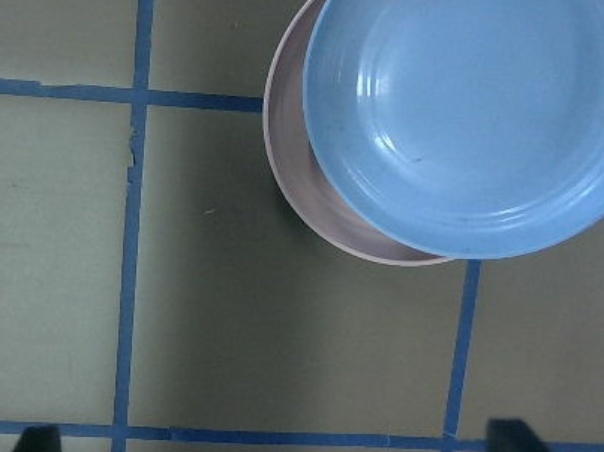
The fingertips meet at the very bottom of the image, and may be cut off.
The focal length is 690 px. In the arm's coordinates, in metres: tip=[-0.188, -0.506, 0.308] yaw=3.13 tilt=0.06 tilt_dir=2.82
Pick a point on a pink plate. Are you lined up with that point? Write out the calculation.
Pink plate: at (312, 198)
Spot straight below the gripper: (208, 212)
Gap right in the image ≈ 0.069 m
Gap up in the image ≈ 0.011 m
Image right, in the arm's axes = (cos(yaw), sin(yaw)) = (cos(3.13), sin(3.13)) = (-1.000, 0.012)
Image up, in the arm's axes = (-sin(yaw), cos(yaw)) = (-0.012, -1.000)
Move = gap right * image right + gap up * image up = 0.069 * (-1.000, 0.012) + 0.011 * (-0.012, -1.000) = (-0.069, -0.010) m
Goal = tip + move = (-0.188, -0.506) + (-0.069, -0.010) = (-0.257, -0.516) m
Length of the move = sqrt((-0.069)^2 + (-0.010)^2) = 0.070 m
Lined up (within 0.02 m)? 0.070 >= 0.02, so no
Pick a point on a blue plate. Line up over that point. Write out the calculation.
Blue plate: at (489, 51)
Spot straight below the gripper: (208, 212)
Gap right in the image ≈ 0.156 m
Gap up in the image ≈ 0.101 m
Image right, in the arm's axes = (cos(yaw), sin(yaw)) = (cos(3.13), sin(3.13)) = (-1.000, 0.012)
Image up, in the arm's axes = (-sin(yaw), cos(yaw)) = (-0.012, -1.000)
Move = gap right * image right + gap up * image up = 0.156 * (-1.000, 0.012) + 0.101 * (-0.012, -1.000) = (-0.157, -0.099) m
Goal = tip + move = (-0.188, -0.506) + (-0.157, -0.099) = (-0.345, -0.605) m
Length of the move = sqrt((-0.157)^2 + (-0.099)^2) = 0.186 m
Lined up before moving (within 0.02 m)? 0.186 >= 0.02, so no
